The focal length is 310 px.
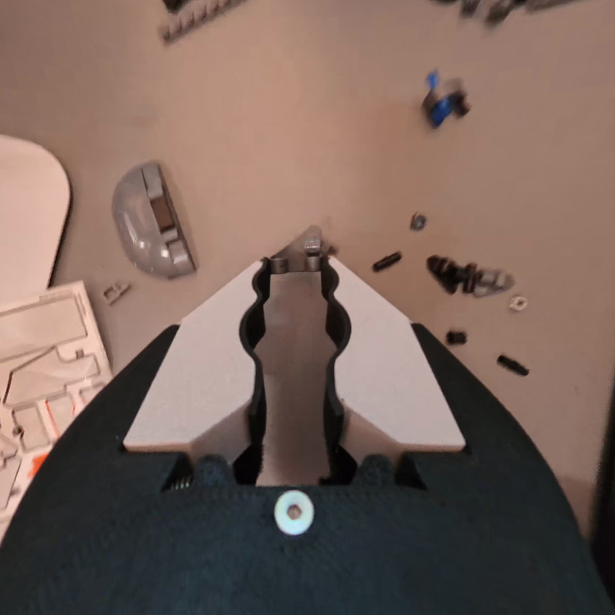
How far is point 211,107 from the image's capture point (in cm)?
17.4

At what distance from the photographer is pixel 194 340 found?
0.287 feet

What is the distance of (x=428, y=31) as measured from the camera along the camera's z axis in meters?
0.18

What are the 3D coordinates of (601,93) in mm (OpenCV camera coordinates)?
(172, -127, 188)

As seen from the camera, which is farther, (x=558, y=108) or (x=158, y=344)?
(x=558, y=108)

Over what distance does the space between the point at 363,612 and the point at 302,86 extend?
0.707 ft

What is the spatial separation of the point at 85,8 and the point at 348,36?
0.501 ft

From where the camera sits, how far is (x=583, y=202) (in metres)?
0.19

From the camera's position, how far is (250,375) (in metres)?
0.08

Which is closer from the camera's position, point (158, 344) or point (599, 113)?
point (158, 344)

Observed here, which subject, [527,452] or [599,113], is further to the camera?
[599,113]

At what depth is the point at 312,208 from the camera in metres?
0.18

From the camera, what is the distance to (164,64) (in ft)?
0.56

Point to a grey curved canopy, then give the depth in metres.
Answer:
(151, 227), 0.163 metres

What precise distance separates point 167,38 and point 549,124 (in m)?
0.23

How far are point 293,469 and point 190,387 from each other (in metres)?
0.13

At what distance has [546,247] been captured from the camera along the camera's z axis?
0.617ft

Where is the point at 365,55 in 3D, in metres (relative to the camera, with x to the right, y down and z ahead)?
(0.033, -0.148, 0.179)
